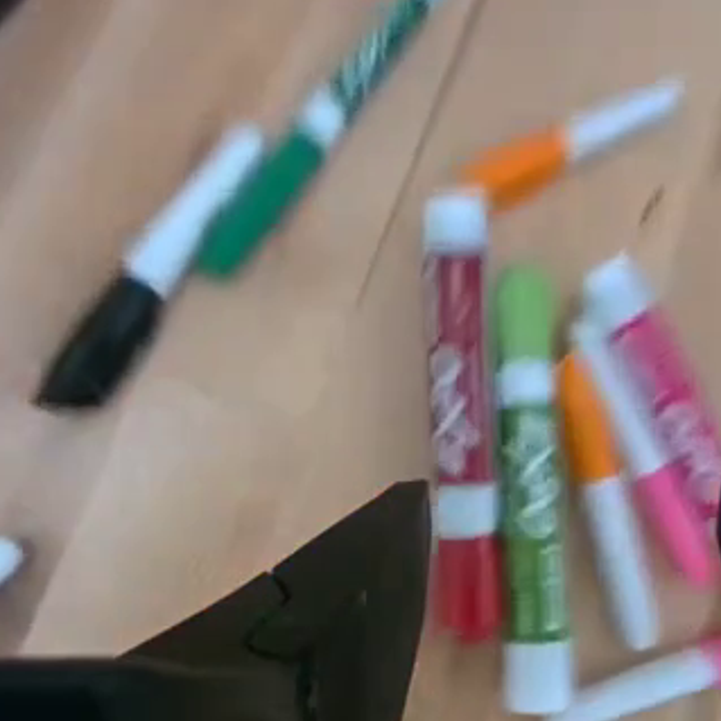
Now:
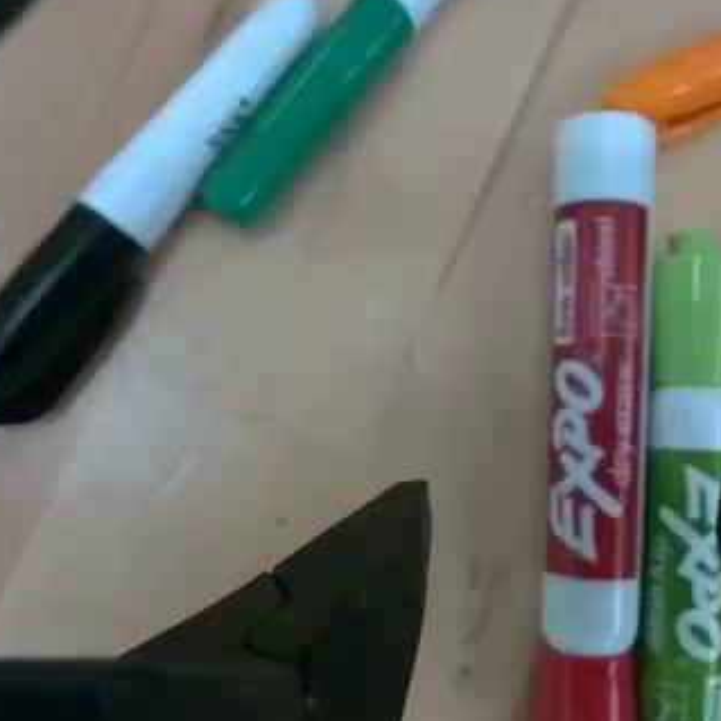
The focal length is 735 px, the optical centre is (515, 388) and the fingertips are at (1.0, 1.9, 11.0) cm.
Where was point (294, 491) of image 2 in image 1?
[264, 445]
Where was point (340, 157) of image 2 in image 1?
[284, 232]
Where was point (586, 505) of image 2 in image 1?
[454, 441]
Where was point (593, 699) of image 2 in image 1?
[471, 567]
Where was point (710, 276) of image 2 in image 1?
[529, 293]
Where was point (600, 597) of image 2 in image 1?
[466, 499]
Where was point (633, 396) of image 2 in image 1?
[481, 370]
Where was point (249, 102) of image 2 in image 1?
[224, 203]
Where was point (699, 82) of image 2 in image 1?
[516, 170]
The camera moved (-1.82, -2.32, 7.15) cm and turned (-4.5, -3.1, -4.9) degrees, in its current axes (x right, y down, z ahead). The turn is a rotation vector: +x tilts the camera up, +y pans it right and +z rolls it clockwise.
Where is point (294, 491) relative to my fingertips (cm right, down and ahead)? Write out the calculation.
Match in image 1: (264, 445)
Lens distortion: small
Without the rotation = (264, 445) rotated by (4.5, 3.1, 4.9) degrees = (307, 367)
Disparity in y = 367 - 491 = -124 px
Pixels from centre = 367 - 388 = -21 px
Depth = (focal length · move down - pixels from centre · move ahead) / disparity = (735 · (-2.32) - (-21) · 7.15) / (-124) = (-1705.2 - (-150.15)) / (-124) = -1555.05 / (-124) = 12.5 cm
Right of the camera = (x - centre x) · depth / focal length = (294 - 515) · 12.5 / 735 = -3.8 cm
Down from the camera = (y - centre y) · depth / focal length = (491 - 388) · 12.5 / 735 = 1.8 cm
From the fingertips = (right, down, depth) - fingertips = (-3.8, 1.8, 12.5) - (1.0, 1.9, 11.0) = (-4.8, -0.1, 1.5) cm
Is that point where the fingertips would close? no
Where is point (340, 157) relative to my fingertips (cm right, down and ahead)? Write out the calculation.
Match in image 1: (284, 232)
Lens distortion: small
Without the rotation = (284, 232) rotated by (4.5, 3.1, 4.9) degrees = (339, 156)
Disparity in x = 339 - 340 = -1 px, too small to triangulate
Depth by eye ≈ 12.9 cm
Right of the camera = (x - centre x) · depth / focal length = (340 - 515) · 12.9 / 735 = -3.1 cm
Down from the camera = (y - centre y) · depth / focal length = (157 - 388) · 12.9 / 735 = -4.1 cm
From the fingertips = (right, down, depth) - fingertips = (-3.1, -4.1, 12.9) - (1.0, 1.9, 11.0) = (-4.1, -6.0, 1.9) cm
Is that point where the fingertips would close? no
